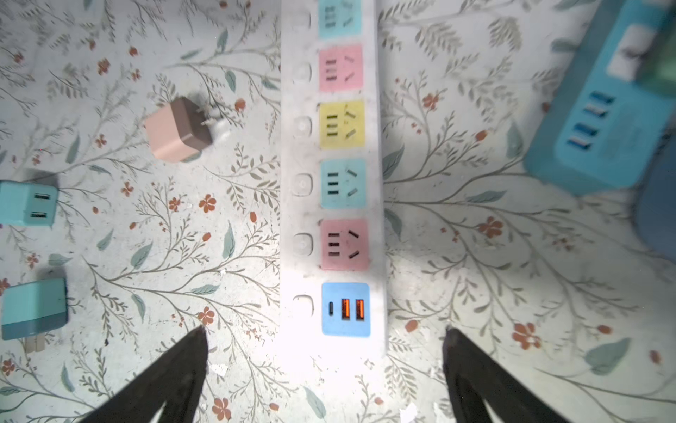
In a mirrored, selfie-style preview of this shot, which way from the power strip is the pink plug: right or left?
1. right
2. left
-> 1
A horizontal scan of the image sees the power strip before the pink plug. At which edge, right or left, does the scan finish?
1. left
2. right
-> 1
